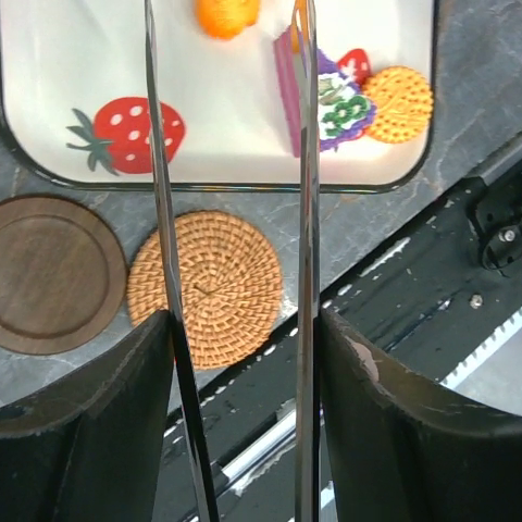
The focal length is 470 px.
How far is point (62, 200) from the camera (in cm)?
25.6
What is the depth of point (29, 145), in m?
0.24
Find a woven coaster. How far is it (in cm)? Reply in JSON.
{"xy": [227, 258], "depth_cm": 29.0}
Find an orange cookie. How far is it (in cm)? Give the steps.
Position in the image: (397, 89)
Edges: (395, 66), (402, 141)
Span in pixels = √((402 - 395)² + (141 - 66)²) = 75 px
Real span ≈ 4.7 cm
Distance = focal length · real span / span in pixels = 470 · 4.7 / 75 = 29.5 cm
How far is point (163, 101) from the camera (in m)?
0.27
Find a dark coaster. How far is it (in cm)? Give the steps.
Position in the image: (39, 258)
Edges: (40, 197), (40, 353)
Span in pixels = 353 - 197 = 156 px
Real span ≈ 8.7 cm
Distance = focal length · real span / span in pixels = 470 · 8.7 / 156 = 26.2 cm
